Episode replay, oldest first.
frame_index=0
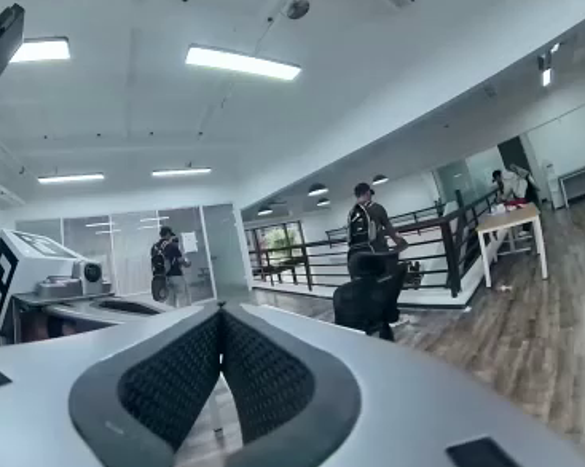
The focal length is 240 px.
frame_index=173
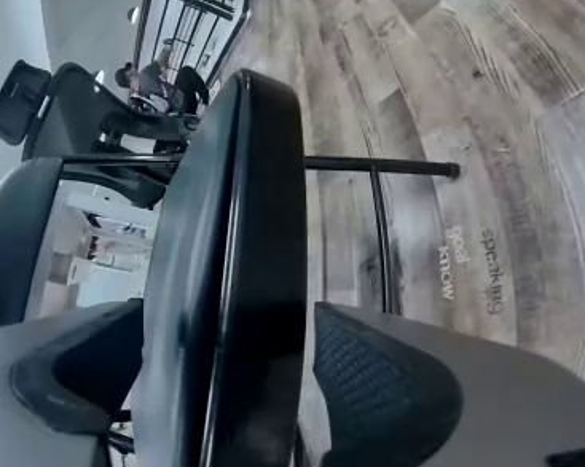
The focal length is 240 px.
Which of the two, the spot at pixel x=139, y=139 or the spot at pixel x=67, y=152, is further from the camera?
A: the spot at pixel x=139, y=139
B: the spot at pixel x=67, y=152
A
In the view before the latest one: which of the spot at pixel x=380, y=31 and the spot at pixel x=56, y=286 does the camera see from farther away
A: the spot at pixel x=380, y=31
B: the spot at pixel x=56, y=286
A
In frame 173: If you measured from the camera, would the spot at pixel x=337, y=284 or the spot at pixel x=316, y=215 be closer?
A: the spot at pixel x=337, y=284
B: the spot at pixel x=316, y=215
A
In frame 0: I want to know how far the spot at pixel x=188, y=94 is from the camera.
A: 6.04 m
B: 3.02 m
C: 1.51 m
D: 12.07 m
B
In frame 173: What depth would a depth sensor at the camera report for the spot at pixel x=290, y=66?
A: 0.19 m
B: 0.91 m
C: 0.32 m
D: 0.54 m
B
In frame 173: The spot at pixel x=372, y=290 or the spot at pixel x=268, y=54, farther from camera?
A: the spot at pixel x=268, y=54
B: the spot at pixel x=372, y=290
A
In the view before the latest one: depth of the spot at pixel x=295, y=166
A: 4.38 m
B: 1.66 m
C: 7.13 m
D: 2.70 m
A
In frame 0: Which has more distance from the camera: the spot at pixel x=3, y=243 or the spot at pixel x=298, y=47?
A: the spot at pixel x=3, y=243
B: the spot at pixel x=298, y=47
B
